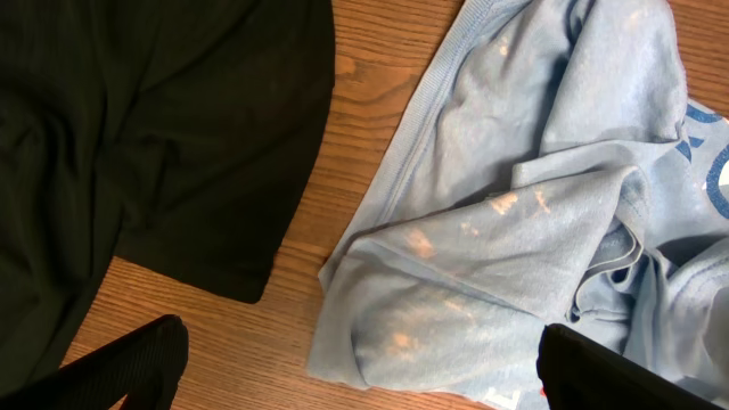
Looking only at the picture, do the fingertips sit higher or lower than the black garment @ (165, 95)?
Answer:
lower
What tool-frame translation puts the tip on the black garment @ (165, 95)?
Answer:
left: 5.0 in; up: 1.3 in; forward: 6.6 in
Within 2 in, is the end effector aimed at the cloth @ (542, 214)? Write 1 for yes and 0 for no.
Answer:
0
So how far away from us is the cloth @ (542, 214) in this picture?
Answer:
7.6 in
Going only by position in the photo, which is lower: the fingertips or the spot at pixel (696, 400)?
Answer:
the spot at pixel (696, 400)
